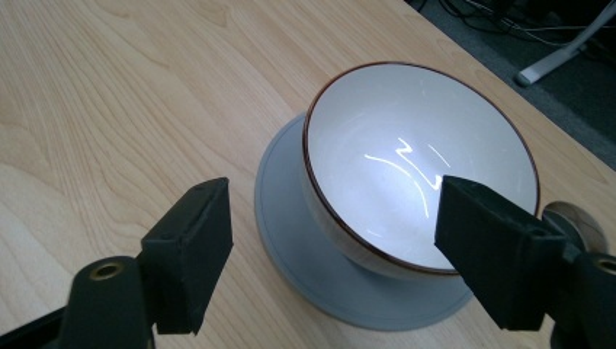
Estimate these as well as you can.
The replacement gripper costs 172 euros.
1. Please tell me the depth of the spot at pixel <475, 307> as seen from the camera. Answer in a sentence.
Looking through the camera, the spot at pixel <475, 307> is about 7.4 inches away.
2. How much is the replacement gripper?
172 euros
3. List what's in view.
bowl, round grey mat, wooden table, black gripper fingers, shiny metal object, cables, pale metal leg
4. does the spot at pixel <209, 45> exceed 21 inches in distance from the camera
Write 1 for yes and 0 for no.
0
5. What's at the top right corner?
It's a pale metal leg, with some cables on the dark floor nearby.
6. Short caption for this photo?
Gripper reaching over an empty bowl
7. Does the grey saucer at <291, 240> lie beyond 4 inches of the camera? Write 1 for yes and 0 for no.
1
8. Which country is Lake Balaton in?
Hungary
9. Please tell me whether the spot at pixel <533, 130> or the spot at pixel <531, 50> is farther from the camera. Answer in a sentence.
Of the pair the spot at pixel <533, 130> and the spot at pixel <531, 50>, the one farther out is the spot at pixel <531, 50>.
